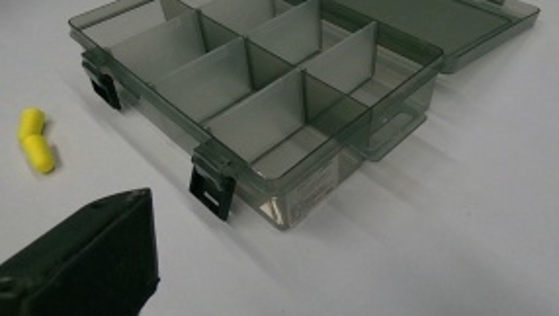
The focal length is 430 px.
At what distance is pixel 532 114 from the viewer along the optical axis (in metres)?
0.244

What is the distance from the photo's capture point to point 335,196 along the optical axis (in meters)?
0.220

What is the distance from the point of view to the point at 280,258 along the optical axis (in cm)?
19.7

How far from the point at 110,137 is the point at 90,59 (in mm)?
47

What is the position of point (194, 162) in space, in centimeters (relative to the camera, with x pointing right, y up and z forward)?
(-4.0, -0.3, 20.9)

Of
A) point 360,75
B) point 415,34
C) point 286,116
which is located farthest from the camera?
point 415,34

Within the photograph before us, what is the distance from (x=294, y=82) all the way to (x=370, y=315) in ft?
0.404

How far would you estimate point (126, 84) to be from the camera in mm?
252

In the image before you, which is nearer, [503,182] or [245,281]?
[245,281]

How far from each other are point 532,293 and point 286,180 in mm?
116

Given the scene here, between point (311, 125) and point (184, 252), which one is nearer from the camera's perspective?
point (184, 252)

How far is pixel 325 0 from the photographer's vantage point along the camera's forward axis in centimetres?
27.8

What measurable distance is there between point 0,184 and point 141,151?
77 millimetres

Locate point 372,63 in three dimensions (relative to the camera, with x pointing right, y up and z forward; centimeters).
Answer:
(6.0, 6.1, 27.1)

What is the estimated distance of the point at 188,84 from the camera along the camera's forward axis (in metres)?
0.245

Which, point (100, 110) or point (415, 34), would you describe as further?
point (415, 34)

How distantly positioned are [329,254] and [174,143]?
0.118 meters

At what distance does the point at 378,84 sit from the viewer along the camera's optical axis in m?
0.273

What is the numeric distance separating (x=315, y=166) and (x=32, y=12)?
33.6cm

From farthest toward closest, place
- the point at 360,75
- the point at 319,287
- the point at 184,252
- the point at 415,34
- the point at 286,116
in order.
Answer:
the point at 415,34
the point at 360,75
the point at 286,116
the point at 184,252
the point at 319,287

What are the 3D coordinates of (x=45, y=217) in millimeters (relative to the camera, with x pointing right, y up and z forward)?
(-120, -31, 230)

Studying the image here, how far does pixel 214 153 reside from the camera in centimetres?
20.1

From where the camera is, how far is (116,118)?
280 mm
